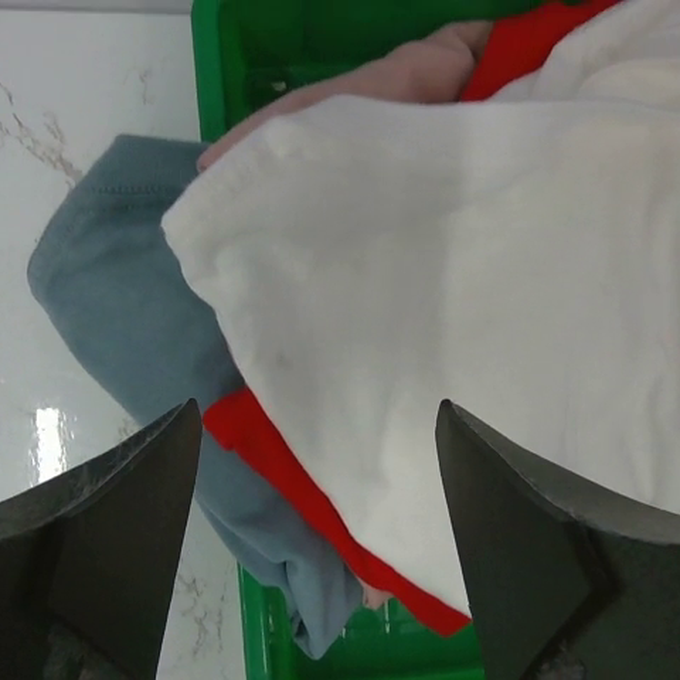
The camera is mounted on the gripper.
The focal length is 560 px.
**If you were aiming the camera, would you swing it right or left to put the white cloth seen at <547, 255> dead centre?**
right

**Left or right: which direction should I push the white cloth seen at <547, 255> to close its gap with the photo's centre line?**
left

